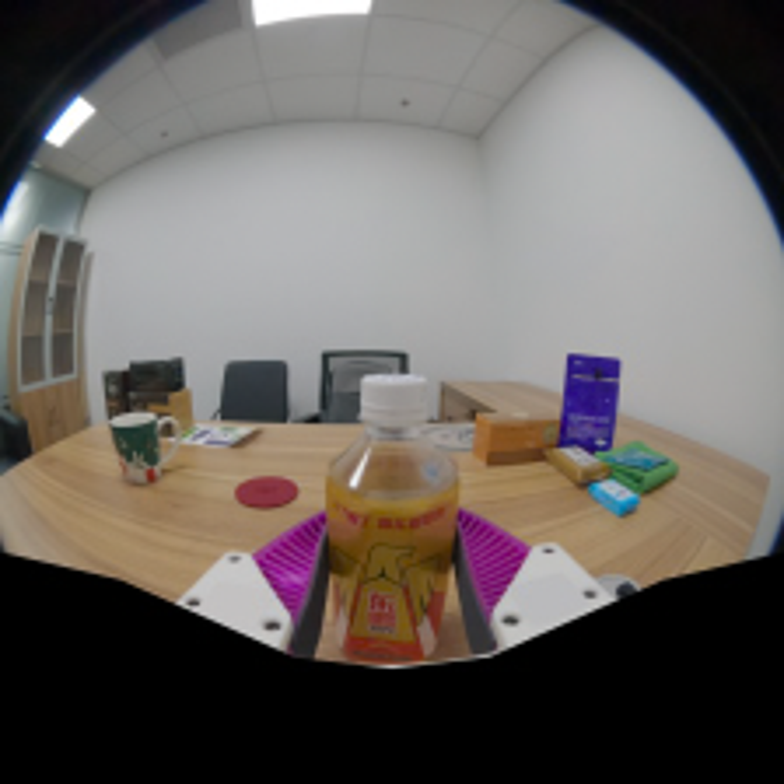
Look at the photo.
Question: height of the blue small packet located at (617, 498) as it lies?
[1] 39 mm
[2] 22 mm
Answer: [2]

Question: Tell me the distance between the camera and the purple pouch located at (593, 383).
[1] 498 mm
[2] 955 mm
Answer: [1]

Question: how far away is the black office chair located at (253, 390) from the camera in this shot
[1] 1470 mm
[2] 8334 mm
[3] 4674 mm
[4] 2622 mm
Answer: [1]

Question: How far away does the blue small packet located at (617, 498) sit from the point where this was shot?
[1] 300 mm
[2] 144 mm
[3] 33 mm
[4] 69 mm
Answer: [1]

